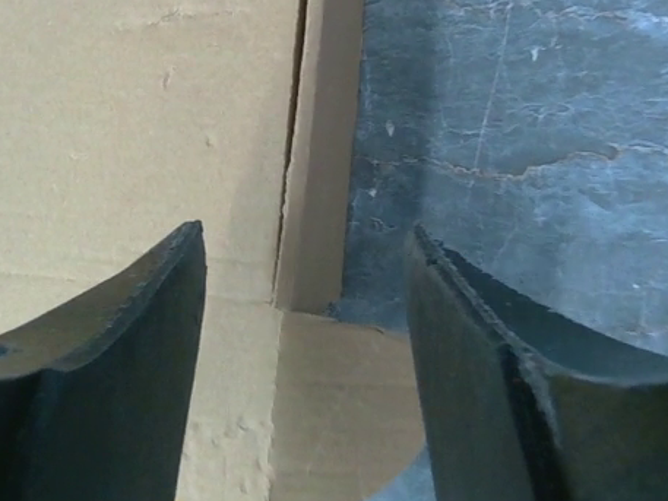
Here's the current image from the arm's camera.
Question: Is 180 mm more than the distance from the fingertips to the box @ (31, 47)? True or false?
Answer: True.

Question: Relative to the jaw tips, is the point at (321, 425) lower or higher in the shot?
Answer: Lower.

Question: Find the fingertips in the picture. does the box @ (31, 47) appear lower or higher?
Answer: Higher.

